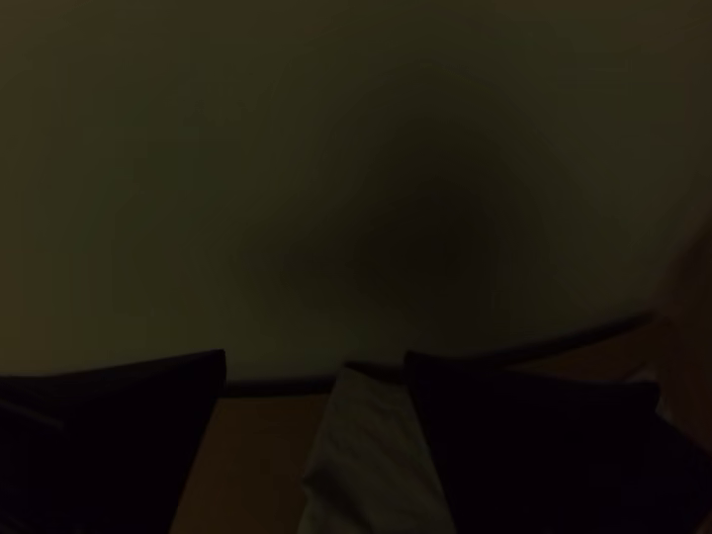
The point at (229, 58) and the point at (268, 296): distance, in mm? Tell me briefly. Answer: My estimate is 165 mm.
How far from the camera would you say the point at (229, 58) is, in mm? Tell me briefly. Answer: That's 141 mm.
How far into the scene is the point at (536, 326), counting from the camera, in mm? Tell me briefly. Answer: Around 390 mm.
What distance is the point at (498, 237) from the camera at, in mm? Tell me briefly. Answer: Looks like 264 mm.
